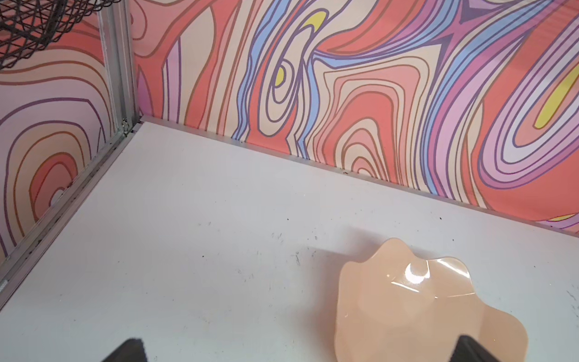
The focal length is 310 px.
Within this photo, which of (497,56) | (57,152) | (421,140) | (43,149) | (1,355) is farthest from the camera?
(421,140)

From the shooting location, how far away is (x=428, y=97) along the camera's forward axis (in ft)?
1.813

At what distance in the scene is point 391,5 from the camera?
477 millimetres

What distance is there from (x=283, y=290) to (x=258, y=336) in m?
0.066

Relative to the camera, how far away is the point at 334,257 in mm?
470

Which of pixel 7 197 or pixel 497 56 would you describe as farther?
pixel 497 56

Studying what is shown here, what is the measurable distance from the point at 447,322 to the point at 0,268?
0.587 metres

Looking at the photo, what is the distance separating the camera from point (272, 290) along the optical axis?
40.7cm

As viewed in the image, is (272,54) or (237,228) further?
(272,54)

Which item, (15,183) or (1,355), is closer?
(1,355)

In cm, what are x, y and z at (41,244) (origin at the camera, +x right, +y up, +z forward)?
(-31.0, -7.4, 38.8)

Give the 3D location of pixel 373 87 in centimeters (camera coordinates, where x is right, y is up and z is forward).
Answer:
(15.2, 15.7, 55.0)

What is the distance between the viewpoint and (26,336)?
1.023ft

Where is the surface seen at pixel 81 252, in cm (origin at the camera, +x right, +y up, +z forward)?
(-25.5, -8.3, 38.3)

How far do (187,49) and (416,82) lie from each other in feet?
1.317

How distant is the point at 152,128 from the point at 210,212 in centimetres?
21.0

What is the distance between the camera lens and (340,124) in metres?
0.595

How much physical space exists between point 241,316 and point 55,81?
0.380 meters

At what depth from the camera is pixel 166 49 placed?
536 mm

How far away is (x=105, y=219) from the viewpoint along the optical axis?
0.422 meters

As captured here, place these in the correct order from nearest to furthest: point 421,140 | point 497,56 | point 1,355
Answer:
point 1,355 < point 497,56 < point 421,140

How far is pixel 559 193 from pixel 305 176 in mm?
546

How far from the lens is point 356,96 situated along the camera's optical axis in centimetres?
56.2
